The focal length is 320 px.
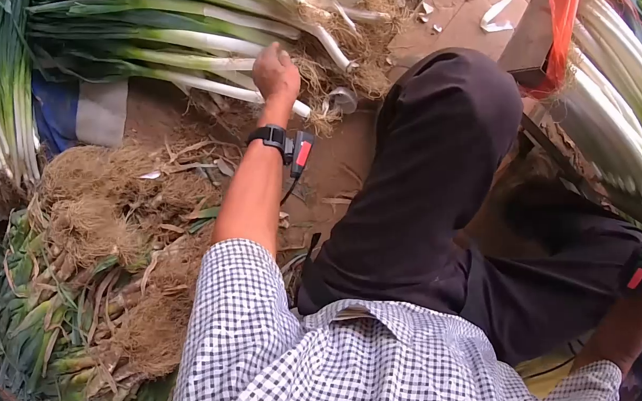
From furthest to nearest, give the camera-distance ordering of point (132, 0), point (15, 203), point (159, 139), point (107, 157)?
point (15, 203) > point (159, 139) > point (107, 157) > point (132, 0)

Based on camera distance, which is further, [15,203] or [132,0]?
[15,203]

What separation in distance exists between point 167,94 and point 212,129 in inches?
5.96

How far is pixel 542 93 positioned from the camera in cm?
35.5

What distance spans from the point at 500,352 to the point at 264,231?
1.325 feet

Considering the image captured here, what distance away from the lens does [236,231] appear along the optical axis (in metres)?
0.387

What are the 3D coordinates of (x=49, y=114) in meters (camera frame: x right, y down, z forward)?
(-0.917, -0.297, 0.784)

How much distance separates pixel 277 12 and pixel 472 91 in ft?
1.428

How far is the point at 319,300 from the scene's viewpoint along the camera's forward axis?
0.445 m

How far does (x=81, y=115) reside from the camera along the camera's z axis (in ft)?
2.579

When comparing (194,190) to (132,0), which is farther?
(194,190)

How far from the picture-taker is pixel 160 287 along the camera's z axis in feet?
2.171

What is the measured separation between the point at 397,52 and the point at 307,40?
20.7 cm

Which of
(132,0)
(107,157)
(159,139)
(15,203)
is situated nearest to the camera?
(132,0)

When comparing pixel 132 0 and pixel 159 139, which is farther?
pixel 159 139

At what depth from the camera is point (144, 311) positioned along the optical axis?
0.638 metres

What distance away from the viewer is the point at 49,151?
841 millimetres

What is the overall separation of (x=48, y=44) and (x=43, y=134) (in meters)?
0.344

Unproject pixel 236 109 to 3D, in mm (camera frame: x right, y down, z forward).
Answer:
(-198, -217, 727)

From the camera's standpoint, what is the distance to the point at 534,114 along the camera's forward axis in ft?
2.224

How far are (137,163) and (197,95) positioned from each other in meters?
0.245

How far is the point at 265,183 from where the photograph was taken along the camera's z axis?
1.395 feet

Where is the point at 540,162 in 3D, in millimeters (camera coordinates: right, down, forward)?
(549, -91, 666)
